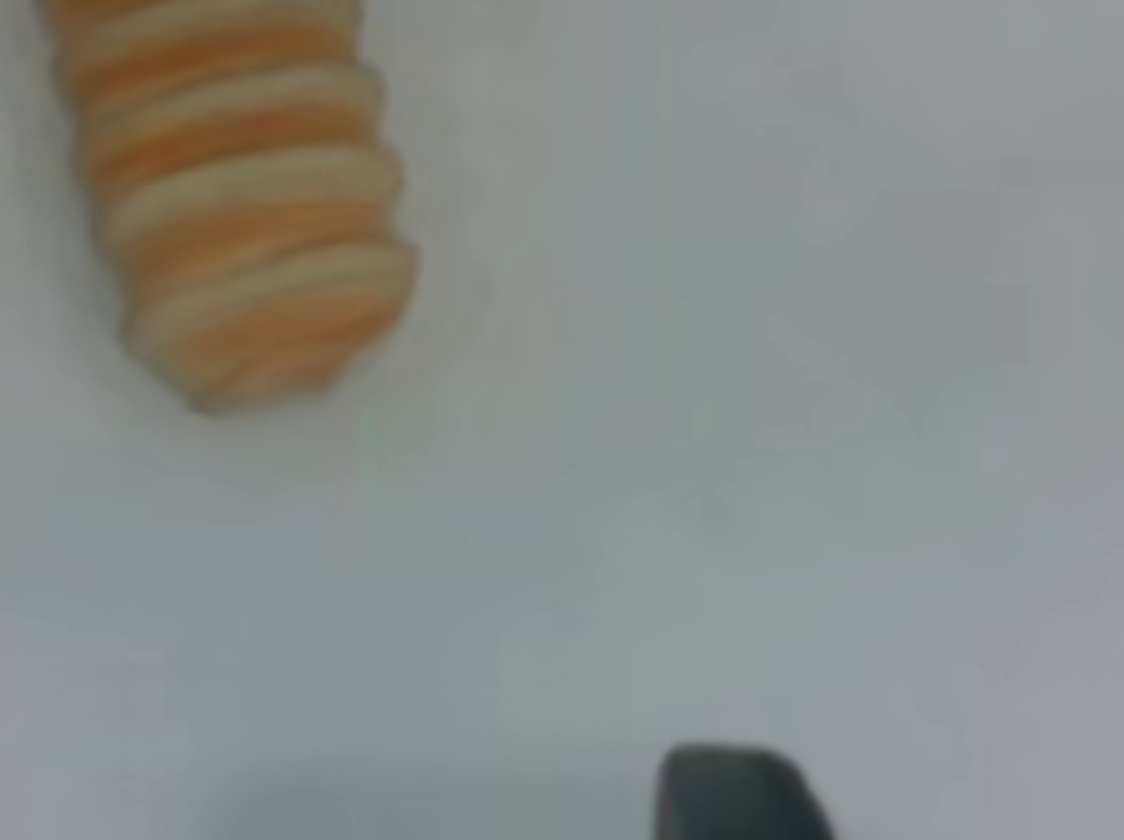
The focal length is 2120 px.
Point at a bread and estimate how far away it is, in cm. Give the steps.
Position in the image: (215, 43)
Edges: (56, 86), (358, 11)
Apparent size = √((358 - 56)² + (86 - 11)²) = 311 px
Real size ≈ 6.3 cm
Distance from the camera = focal length × real size / apparent size = 2120 × 6.3 / 311 = 42.9 cm
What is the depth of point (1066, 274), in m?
0.472
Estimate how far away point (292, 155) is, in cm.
41.4
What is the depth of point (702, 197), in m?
0.466
